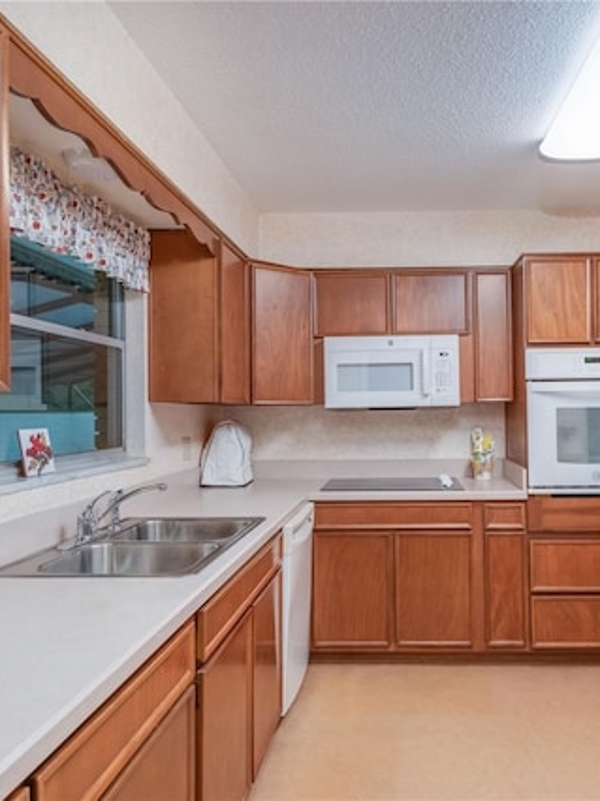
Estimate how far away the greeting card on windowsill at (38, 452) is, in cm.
190.8
